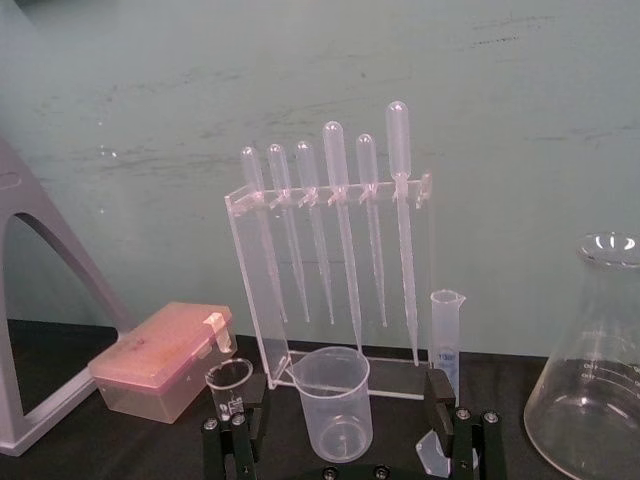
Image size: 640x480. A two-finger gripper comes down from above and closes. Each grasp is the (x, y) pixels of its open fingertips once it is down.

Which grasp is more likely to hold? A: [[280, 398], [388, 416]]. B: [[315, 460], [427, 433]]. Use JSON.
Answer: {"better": "A", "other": "misses"}

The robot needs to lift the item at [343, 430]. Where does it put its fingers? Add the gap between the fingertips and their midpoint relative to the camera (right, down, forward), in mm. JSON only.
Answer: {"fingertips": [[285, 402], [384, 400]], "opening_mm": 76, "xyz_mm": [8, 117, 296]}

